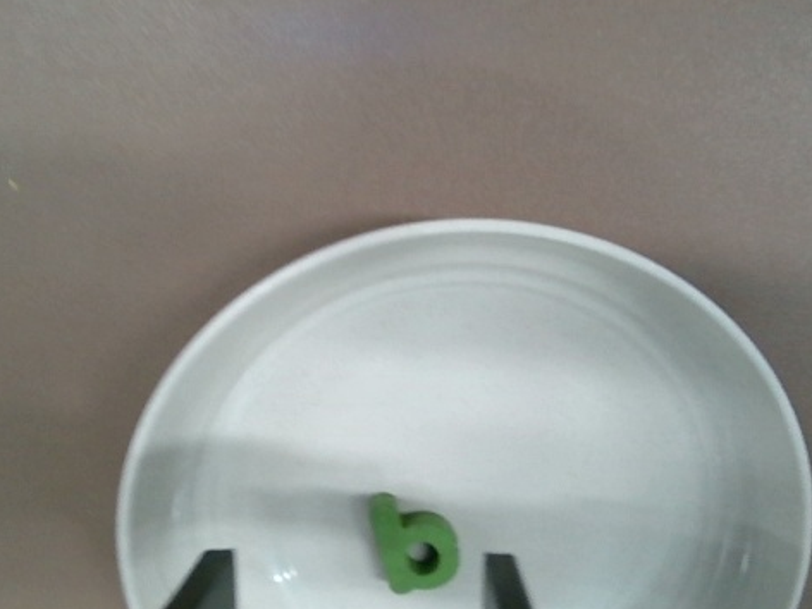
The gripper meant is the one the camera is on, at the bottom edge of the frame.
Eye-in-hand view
the beige plate at 541,360 side relative to gripper (left/right): right
wrist cam up-down from the gripper axis to the beige plate at 541,360: up by 5.1cm
remaining stroke from the fingertips to the beige plate at 541,360: 3.8cm
